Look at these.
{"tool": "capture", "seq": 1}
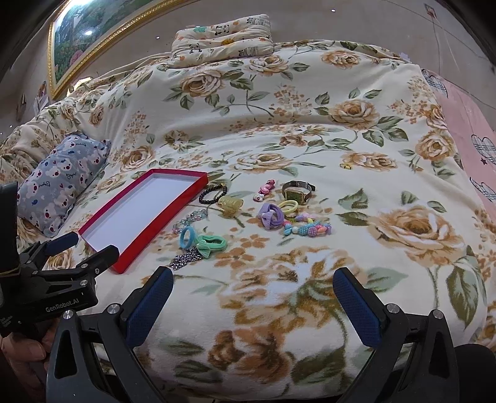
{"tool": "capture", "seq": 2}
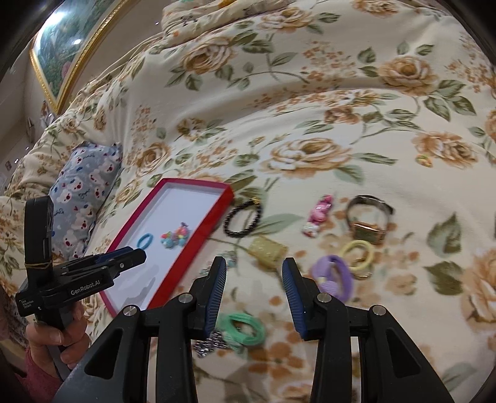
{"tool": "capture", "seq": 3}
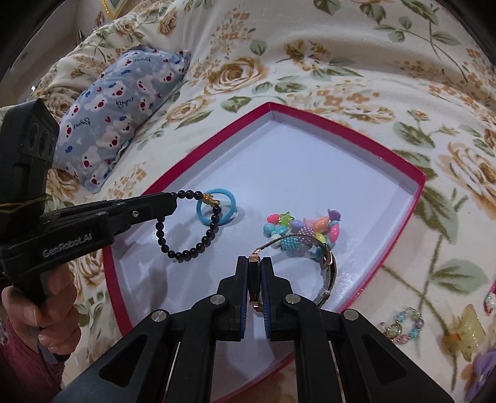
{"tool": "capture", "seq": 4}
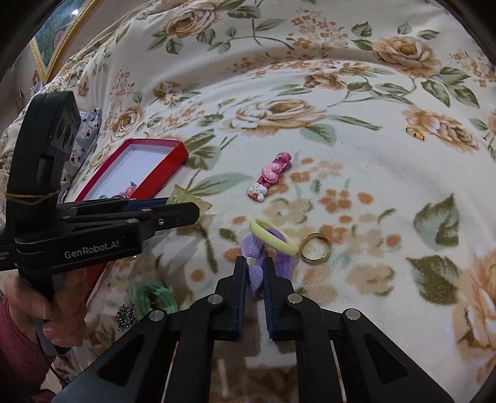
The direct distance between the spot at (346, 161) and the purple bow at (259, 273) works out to 14 cm.
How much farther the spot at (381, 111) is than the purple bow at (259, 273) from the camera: 9 cm.
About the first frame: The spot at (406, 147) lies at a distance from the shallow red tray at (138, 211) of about 78 cm.
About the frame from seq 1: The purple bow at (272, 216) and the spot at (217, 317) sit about 16 cm from each other.
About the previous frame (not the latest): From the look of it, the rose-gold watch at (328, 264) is 12 cm from the camera.
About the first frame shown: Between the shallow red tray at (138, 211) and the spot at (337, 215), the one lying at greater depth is the shallow red tray at (138, 211).
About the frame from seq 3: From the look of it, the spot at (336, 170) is 17 cm from the camera.
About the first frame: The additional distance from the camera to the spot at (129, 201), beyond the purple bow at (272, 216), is 15 cm.
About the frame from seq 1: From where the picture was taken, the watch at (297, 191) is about 32 cm away.
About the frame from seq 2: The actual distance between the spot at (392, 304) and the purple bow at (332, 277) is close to 7 cm.
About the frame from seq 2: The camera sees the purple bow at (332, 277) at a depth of 16 cm.
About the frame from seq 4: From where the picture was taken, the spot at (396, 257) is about 10 cm away.
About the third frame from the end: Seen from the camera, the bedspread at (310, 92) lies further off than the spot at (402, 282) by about 29 cm.
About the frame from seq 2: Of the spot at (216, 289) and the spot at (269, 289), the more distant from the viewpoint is the spot at (269, 289).
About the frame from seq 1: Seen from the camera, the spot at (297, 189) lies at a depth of 36 cm.
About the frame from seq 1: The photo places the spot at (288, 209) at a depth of 31 cm.
